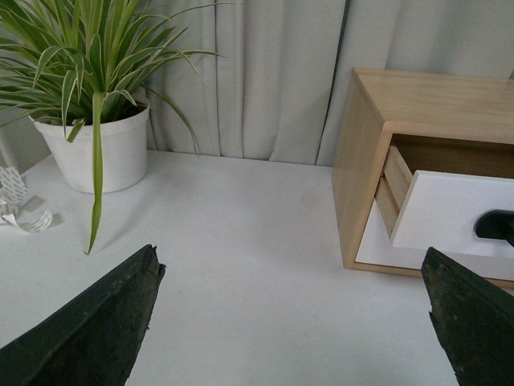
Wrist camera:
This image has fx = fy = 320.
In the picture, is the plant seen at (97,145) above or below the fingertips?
above
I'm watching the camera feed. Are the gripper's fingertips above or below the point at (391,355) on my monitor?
above
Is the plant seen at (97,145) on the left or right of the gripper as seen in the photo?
left
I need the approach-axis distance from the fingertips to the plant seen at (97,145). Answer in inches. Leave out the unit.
11.8
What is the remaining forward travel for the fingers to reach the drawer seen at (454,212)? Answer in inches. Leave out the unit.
5.7
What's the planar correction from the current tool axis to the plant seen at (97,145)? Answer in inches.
8.2 to the left / 3.0 down
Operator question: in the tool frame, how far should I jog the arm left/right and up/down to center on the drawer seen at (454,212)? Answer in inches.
6.1 to the right / 3.1 down
